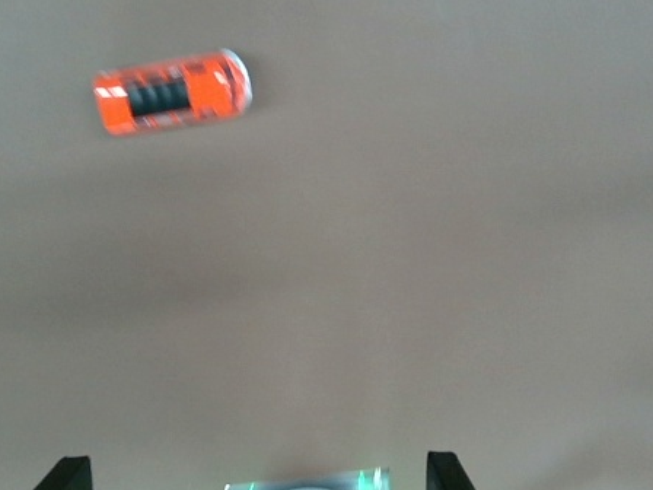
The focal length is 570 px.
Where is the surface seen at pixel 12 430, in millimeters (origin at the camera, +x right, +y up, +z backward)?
(-355, -210, -615)

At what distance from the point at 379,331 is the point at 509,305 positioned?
134 millimetres

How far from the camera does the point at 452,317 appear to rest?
1.914ft

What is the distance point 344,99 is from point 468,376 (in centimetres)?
32.2

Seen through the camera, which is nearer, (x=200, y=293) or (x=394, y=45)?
(x=394, y=45)

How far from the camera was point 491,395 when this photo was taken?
0.622m

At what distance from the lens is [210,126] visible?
50.3cm

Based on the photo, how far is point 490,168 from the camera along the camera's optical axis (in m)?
0.526

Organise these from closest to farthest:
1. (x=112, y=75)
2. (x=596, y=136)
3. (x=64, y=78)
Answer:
(x=112, y=75) → (x=64, y=78) → (x=596, y=136)

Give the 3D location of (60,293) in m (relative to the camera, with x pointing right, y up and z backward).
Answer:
(-0.269, -0.049, -0.556)

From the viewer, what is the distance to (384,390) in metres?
0.614

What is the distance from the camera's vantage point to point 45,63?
475 mm

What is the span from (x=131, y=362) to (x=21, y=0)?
1.170 feet

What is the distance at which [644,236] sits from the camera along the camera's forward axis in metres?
0.558

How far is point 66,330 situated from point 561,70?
0.535 metres

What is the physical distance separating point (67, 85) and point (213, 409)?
36.2 cm

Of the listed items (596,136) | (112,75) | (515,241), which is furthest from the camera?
(515,241)

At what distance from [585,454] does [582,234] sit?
27.7 cm

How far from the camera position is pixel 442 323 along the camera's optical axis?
586 millimetres

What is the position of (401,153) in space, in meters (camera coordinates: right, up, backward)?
(0.068, 0.083, -0.518)

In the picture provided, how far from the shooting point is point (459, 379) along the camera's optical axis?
0.612 m

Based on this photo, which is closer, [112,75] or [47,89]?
[112,75]

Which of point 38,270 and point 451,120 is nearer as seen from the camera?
point 451,120
